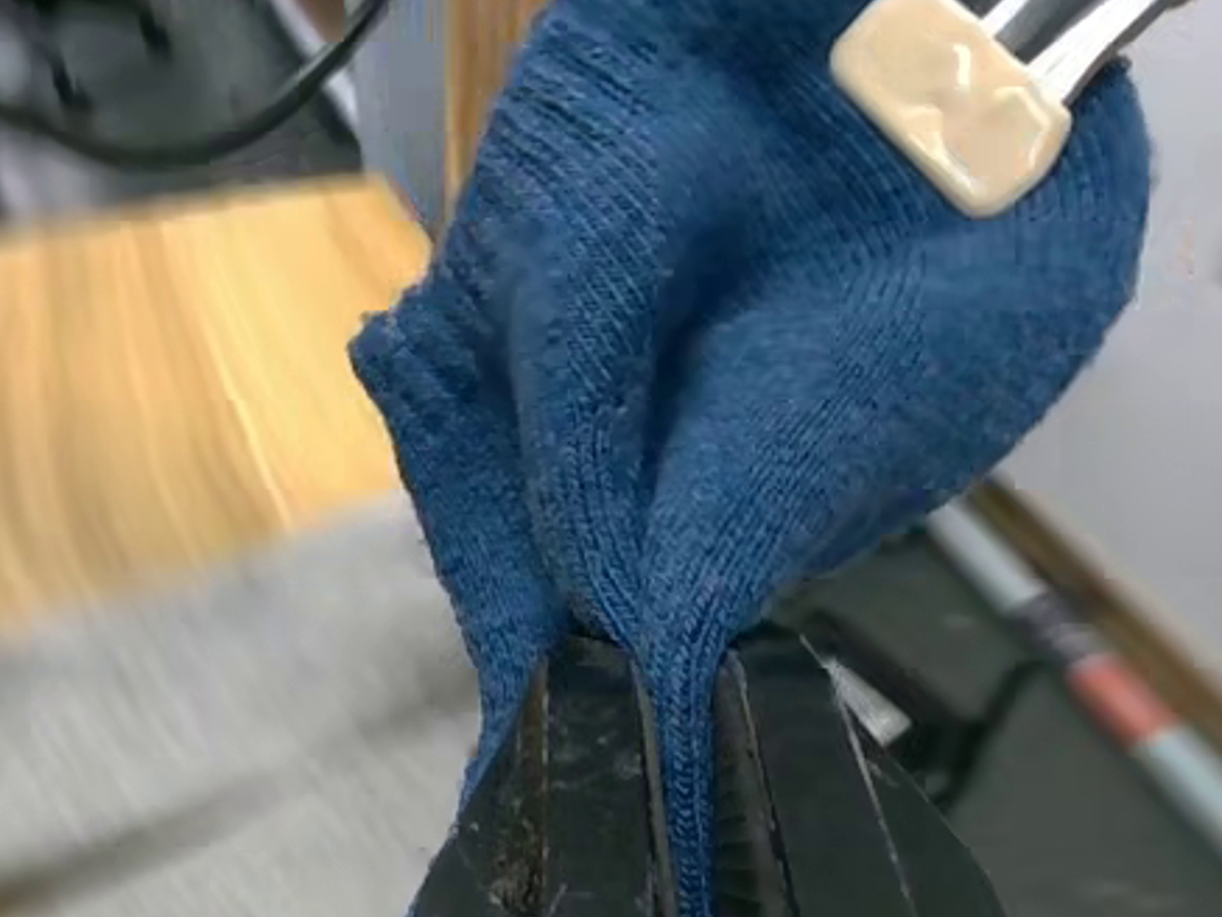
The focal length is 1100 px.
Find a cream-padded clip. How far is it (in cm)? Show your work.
Location: (968, 113)
Endpoints: (867, 7), (1036, 182)
Span in pixels = √((1036 - 867)² + (182 - 7)²) = 243 px
Physical span ≈ 2.4 cm
Distance from the camera = focal length · physical span / span in pixels = 1100 · 2.4 / 243 = 10.9 cm
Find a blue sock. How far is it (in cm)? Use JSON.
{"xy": [700, 350], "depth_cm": 10.6}
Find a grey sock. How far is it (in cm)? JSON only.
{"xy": [267, 680], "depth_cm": 29.6}
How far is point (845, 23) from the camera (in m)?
0.108
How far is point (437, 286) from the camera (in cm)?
11.7
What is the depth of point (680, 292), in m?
0.104
